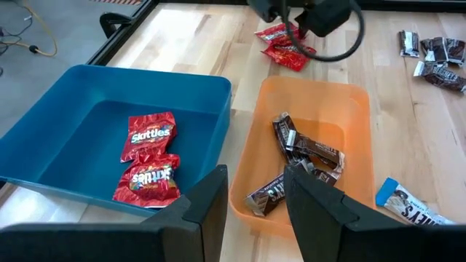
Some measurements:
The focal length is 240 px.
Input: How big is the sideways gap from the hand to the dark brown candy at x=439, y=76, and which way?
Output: 30.1 centimeters to the right
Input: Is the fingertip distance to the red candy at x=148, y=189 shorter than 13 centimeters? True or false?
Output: false
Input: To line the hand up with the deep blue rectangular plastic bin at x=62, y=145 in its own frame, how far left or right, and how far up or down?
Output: 26.6 centimeters to the left; 7.8 centimeters down
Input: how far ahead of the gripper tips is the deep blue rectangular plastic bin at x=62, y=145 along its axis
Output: 22.0 centimeters
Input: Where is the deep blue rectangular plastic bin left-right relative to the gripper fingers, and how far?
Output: 26.6 centimeters to the left
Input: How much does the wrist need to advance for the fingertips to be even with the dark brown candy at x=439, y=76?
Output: 26.9 centimeters
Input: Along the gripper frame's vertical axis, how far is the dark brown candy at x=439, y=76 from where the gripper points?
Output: 1.5 centimeters up
